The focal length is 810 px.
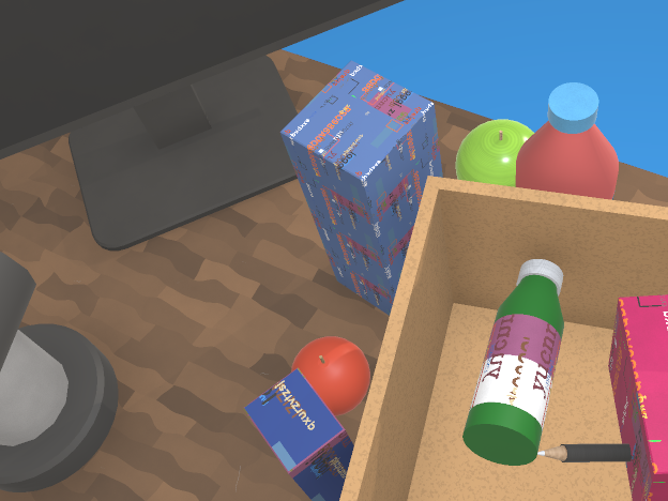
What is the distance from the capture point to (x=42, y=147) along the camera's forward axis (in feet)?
2.775

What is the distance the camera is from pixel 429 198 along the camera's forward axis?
0.526m

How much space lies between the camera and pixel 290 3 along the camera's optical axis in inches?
27.71

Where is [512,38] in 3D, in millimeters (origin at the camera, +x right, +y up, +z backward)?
(453, 540, -2043)

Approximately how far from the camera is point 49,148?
843 mm

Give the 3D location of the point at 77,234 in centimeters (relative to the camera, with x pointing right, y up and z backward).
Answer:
(-24.0, 1.4, -78.1)

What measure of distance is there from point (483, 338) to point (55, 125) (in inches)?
16.14

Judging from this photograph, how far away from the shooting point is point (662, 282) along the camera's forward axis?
550 millimetres

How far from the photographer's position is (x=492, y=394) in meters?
0.474

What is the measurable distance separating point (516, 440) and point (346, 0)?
0.430m

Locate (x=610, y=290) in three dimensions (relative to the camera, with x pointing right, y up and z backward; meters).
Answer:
(0.201, -0.029, -0.579)

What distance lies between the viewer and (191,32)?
69.3 centimetres

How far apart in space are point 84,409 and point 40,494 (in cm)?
7.8

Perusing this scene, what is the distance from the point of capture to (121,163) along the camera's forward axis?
80.3 centimetres

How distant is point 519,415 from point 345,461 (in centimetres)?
10.7

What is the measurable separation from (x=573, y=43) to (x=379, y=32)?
49.9 cm

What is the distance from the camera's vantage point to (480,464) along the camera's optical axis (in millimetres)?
599
